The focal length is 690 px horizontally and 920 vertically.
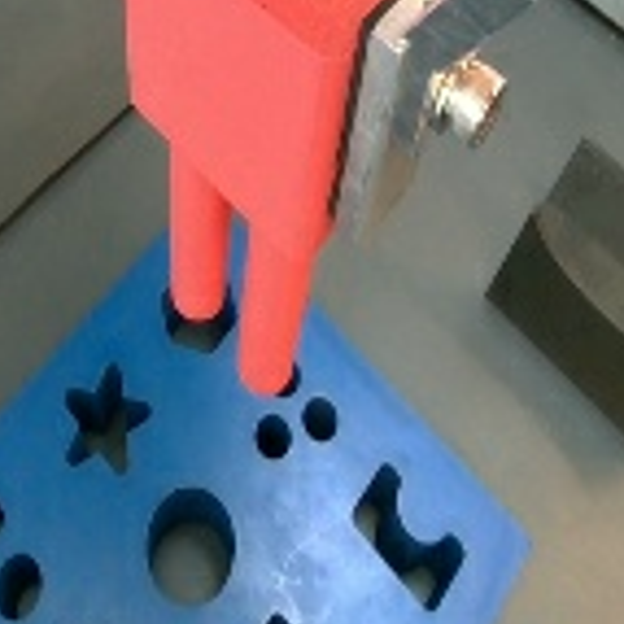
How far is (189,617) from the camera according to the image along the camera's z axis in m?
0.322

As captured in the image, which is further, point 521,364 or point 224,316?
point 521,364

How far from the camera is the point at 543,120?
532mm

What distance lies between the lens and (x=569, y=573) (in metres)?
0.412

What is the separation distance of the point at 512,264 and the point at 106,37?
11.41 inches

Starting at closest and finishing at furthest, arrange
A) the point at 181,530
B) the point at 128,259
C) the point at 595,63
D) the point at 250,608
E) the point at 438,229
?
1. the point at 250,608
2. the point at 181,530
3. the point at 128,259
4. the point at 438,229
5. the point at 595,63

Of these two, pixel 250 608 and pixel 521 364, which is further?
pixel 521 364

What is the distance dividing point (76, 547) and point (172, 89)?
0.768ft

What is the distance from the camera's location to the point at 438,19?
0.107m

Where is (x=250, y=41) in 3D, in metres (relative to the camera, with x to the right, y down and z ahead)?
(-0.011, -0.037, 0.120)

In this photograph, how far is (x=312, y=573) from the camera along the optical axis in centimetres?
33.8

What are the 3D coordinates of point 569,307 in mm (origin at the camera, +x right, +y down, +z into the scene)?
(149, -3, 424)

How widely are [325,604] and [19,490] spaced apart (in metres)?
0.154

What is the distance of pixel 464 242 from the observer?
482 mm

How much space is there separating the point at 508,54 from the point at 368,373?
27.6 centimetres

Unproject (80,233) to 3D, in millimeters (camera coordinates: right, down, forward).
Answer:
(-154, -39, 440)

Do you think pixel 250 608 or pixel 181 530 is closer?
pixel 250 608

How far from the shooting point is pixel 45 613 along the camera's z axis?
311mm

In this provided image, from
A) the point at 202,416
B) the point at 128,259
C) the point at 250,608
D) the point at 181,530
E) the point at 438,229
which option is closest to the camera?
the point at 250,608

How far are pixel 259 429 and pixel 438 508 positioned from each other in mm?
95

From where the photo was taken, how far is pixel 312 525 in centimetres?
34.7

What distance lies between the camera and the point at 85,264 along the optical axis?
0.433 meters

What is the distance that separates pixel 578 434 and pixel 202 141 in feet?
1.182
